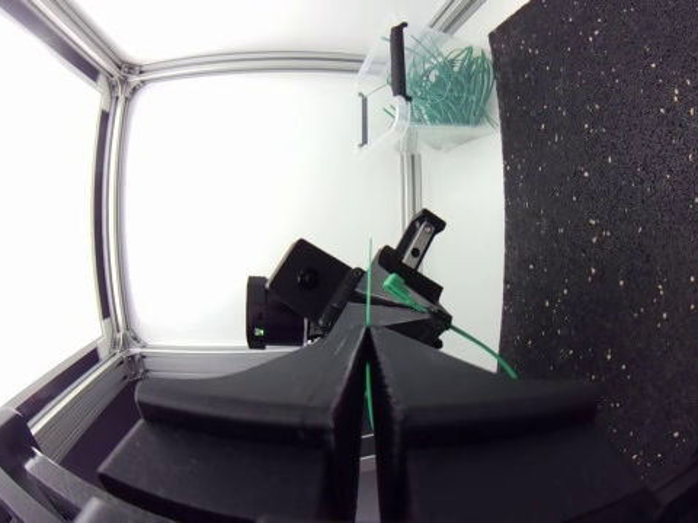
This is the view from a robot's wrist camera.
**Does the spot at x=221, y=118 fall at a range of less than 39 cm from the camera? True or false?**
false

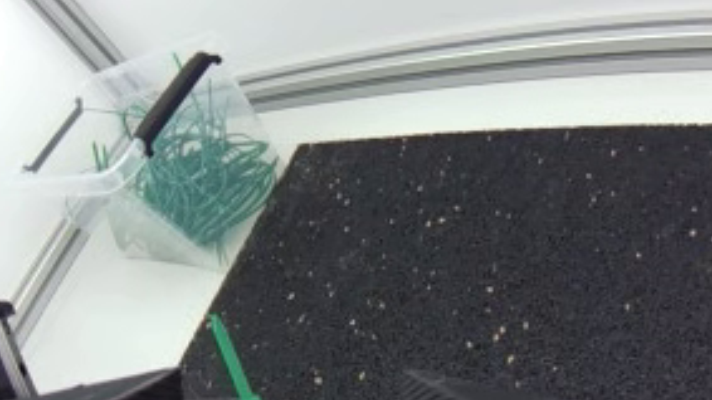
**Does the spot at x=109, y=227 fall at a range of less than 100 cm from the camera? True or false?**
true

